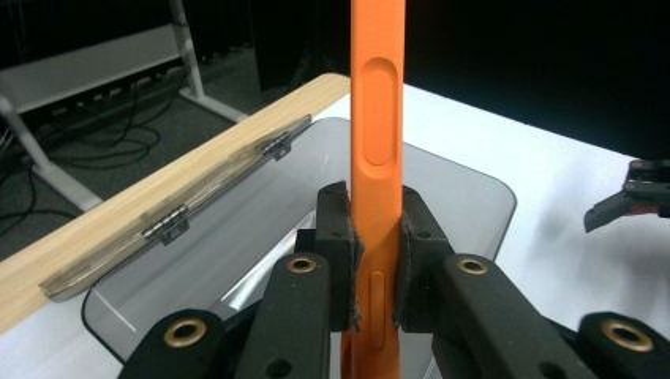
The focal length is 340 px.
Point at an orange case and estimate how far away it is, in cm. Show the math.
Location: (376, 119)
Endpoints: (352, 189), (402, 189)
Size in pixels = 402 − 352 = 50 px
Real size ≈ 1.3 cm
Distance = focal length × real size ÷ size in pixels = 340 × 1.3 ÷ 50 = 8.8 cm
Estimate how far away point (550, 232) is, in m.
0.349
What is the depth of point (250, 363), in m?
0.048
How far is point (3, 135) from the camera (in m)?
1.427
